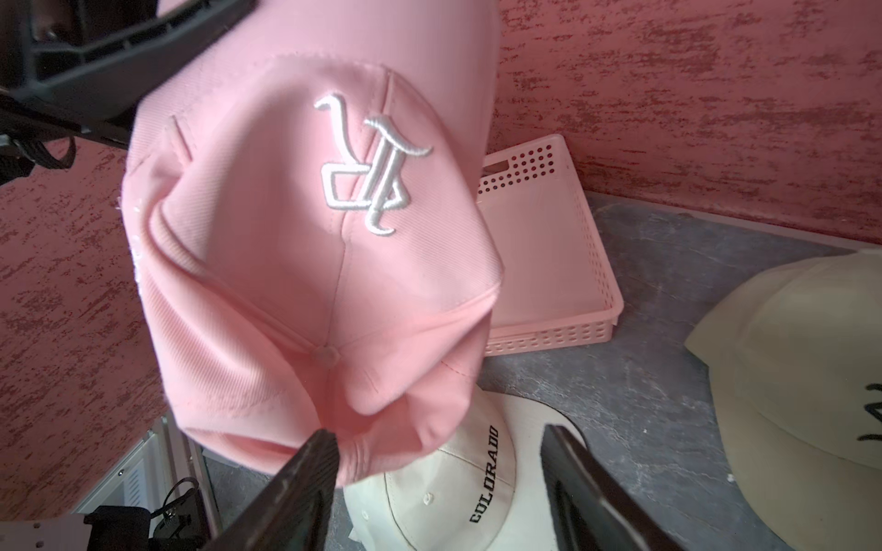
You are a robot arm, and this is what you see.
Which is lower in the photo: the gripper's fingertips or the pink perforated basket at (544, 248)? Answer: The gripper's fingertips
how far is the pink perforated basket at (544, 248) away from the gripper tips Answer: 440 mm
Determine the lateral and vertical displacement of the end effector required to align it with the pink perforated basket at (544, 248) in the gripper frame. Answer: Right: 169 mm, down: 103 mm
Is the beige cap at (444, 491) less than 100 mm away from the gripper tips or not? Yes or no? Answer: No
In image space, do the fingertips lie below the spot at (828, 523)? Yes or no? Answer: No
